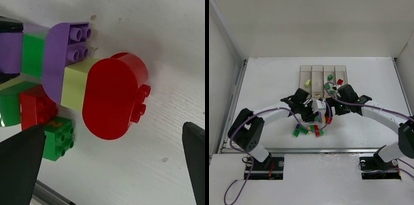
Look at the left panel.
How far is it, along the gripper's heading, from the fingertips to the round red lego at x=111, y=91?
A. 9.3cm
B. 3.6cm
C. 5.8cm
B

